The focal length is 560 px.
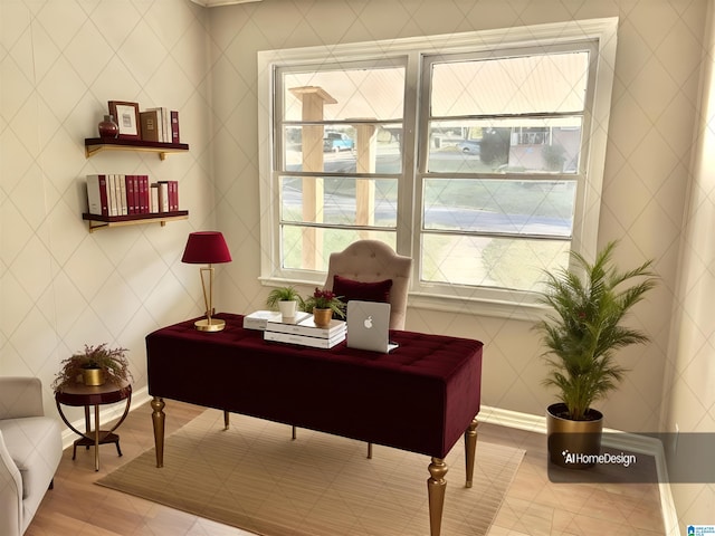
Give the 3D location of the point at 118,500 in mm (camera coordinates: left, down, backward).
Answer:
(1164, 1136, -2736)

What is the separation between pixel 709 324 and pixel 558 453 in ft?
4.01

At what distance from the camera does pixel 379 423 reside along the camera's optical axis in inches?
93.1

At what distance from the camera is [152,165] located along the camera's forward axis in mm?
3832

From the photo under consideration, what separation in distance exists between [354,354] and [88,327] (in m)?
1.88

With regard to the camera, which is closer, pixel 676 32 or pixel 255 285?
pixel 676 32

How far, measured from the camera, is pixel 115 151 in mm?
3523

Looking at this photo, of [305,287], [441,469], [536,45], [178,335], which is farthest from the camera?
[305,287]

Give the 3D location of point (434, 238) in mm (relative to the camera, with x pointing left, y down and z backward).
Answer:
(-529, -205, -3879)

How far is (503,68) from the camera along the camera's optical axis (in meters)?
3.54

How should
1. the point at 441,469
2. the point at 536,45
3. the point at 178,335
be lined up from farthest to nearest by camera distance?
1. the point at 536,45
2. the point at 178,335
3. the point at 441,469

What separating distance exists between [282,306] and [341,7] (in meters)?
2.24

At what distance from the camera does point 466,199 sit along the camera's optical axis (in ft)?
12.3

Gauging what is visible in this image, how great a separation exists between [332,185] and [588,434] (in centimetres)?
239

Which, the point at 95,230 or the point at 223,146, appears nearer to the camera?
the point at 95,230

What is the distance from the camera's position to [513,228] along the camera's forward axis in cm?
364

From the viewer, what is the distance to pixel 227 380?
268cm

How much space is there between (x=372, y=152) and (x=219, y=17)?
1577 mm

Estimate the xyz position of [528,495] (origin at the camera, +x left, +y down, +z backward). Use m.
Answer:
(-0.87, 1.16, -2.86)

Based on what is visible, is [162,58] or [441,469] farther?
[162,58]

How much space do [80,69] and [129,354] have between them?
1.81 meters

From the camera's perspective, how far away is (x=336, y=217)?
13.8 feet

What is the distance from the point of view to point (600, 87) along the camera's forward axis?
324cm
